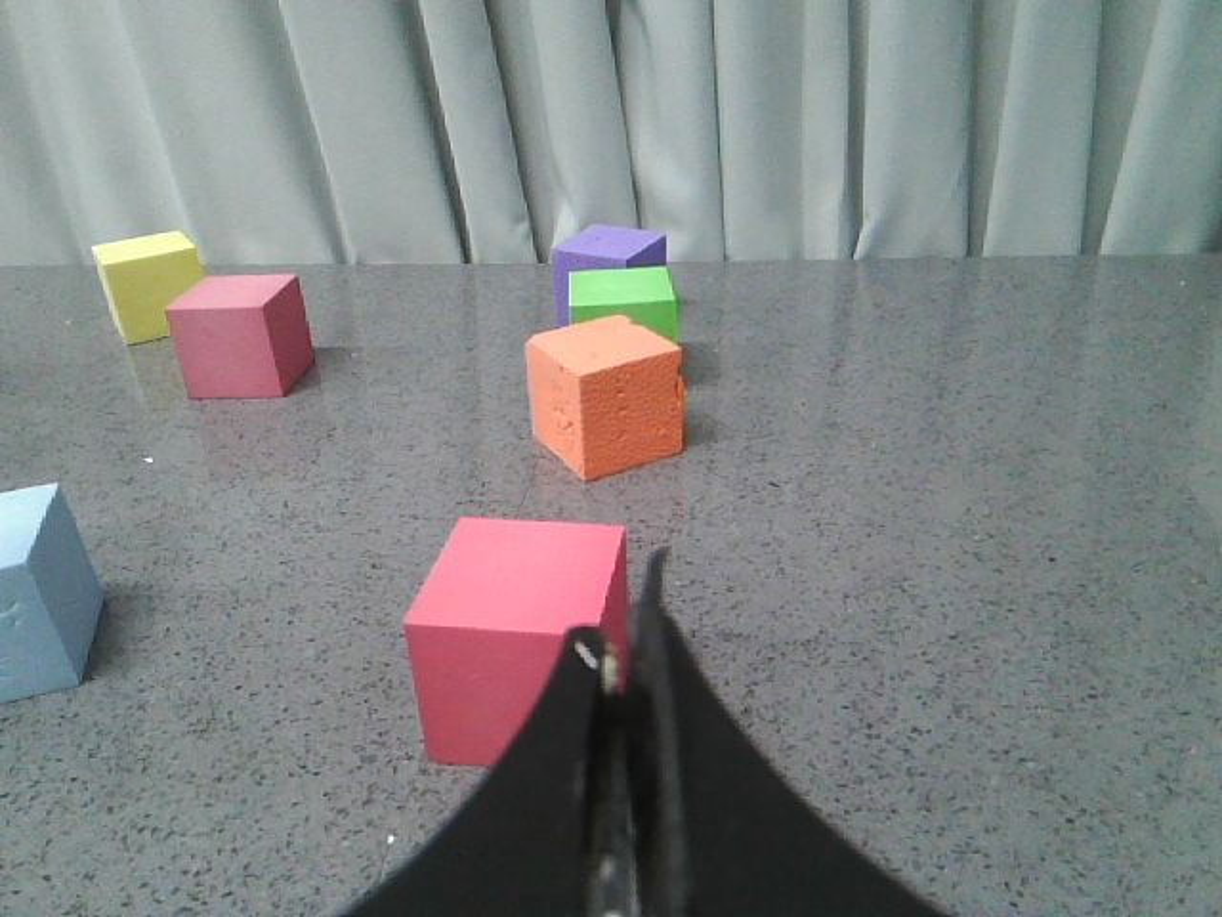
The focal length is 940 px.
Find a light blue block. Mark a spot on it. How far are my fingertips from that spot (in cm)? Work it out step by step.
Where the fingertips would meet: pixel (629, 694), depth: about 11.7 cm
Light blue block: pixel (48, 581), depth: about 35.5 cm
Forward = object depth - fingertip depth = 35.5 - 11.7 = 23.8 cm
Right of the fingertips: about -21.1 cm
Down from the fingertips: about 2.2 cm
Straight-line distance = sqrt(forward^2 + right^2 + down^2) = sqrt(23.8^2 + (-21.1)^2 + 2.2^2) = 31.9 cm
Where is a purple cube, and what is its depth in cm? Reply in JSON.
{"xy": [600, 247], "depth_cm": 63.4}
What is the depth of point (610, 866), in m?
0.088
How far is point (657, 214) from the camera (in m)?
0.779
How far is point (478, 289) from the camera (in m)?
0.752
